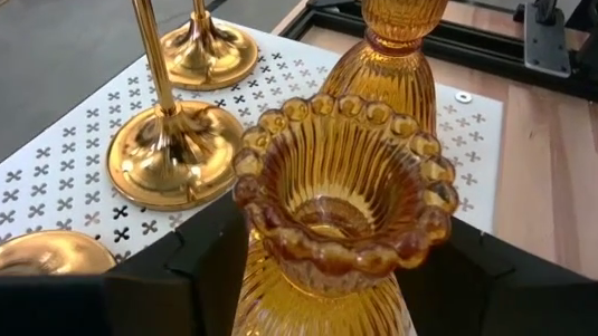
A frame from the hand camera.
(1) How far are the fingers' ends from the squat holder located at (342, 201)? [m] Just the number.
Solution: 0.020
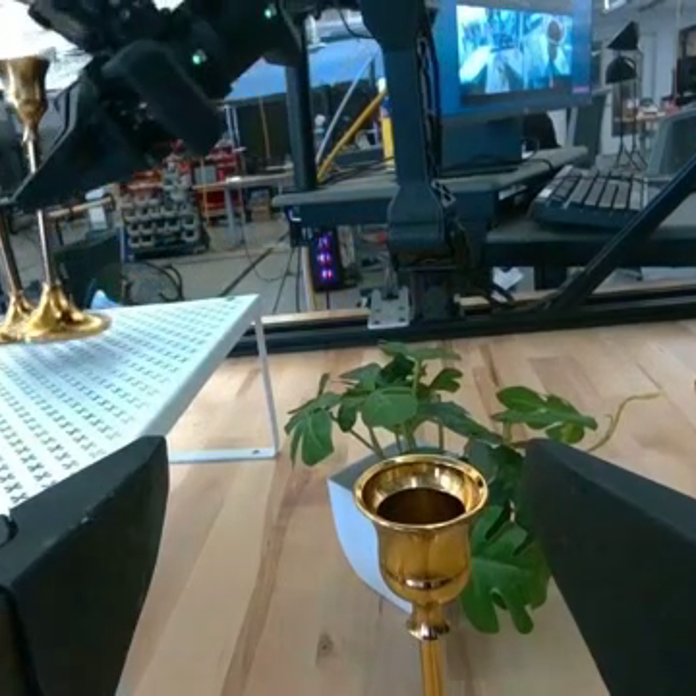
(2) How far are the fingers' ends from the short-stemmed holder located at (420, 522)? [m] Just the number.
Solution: 0.064
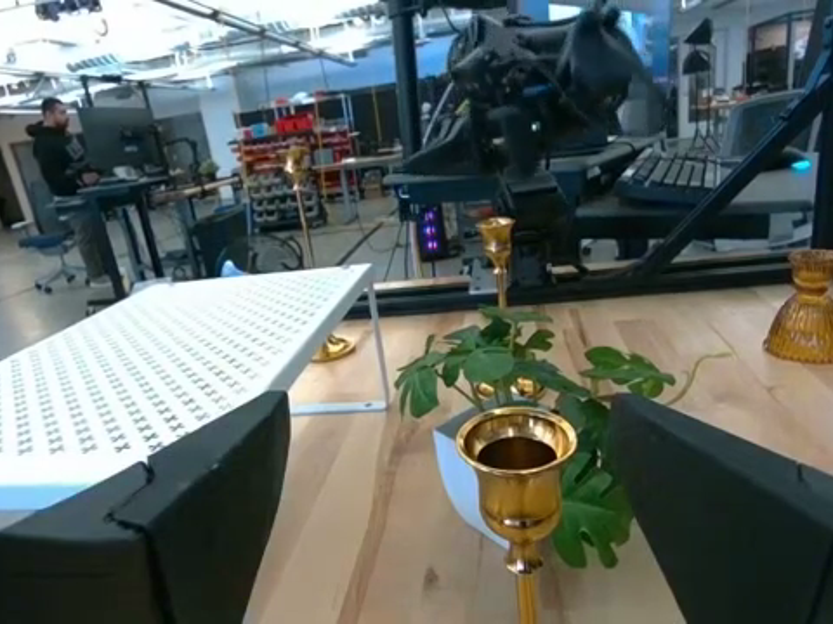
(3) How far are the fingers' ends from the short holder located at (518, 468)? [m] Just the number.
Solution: 0.060
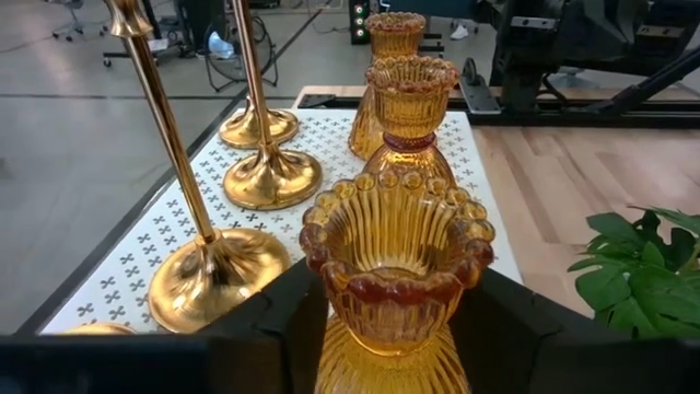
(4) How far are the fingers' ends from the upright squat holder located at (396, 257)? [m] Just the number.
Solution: 0.006
